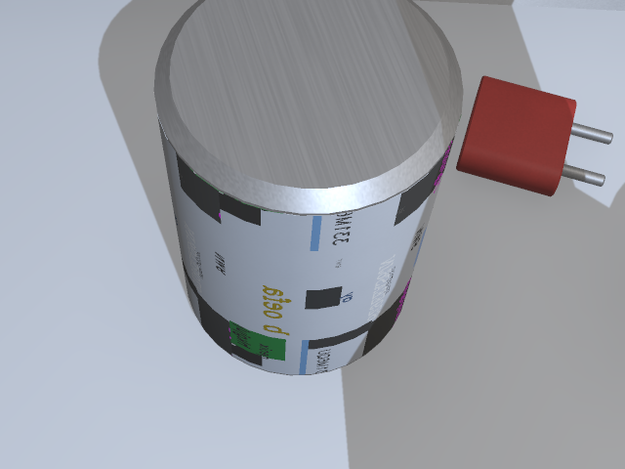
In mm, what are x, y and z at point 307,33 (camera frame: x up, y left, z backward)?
(48, 1, -228)

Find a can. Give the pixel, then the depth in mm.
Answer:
[304, 168], 209 mm

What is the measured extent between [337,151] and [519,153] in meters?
0.136

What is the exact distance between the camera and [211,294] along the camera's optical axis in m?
0.268

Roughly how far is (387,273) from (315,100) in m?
0.056

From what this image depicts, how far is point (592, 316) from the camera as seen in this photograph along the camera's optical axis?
0.316m

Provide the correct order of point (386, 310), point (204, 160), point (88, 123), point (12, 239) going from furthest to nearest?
point (88, 123), point (12, 239), point (386, 310), point (204, 160)

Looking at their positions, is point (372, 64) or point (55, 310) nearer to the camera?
point (372, 64)

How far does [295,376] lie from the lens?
30.2 centimetres

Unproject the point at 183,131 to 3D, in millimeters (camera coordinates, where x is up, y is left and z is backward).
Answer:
(23, 29, -214)

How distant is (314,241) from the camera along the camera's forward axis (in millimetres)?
220

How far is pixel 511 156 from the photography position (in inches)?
12.98

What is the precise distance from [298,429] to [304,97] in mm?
119

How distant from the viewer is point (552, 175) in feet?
1.075

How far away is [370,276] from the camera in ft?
0.804

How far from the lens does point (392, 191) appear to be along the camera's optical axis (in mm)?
211

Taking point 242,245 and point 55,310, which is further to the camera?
point 55,310

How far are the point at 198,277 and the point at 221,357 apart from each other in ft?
0.150
